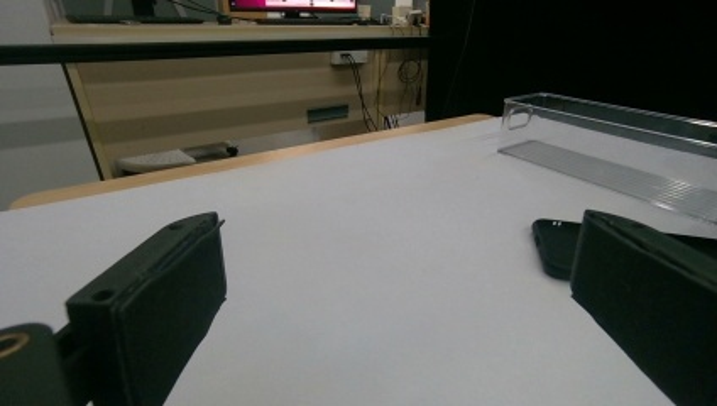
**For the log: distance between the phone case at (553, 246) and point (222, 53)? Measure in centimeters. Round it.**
104

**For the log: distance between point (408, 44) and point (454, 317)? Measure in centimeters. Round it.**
134

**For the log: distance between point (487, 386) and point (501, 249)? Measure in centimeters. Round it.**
14

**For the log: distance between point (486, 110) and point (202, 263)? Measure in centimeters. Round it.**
152

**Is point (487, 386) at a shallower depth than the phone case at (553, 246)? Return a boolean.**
true

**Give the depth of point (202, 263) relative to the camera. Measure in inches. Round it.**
3

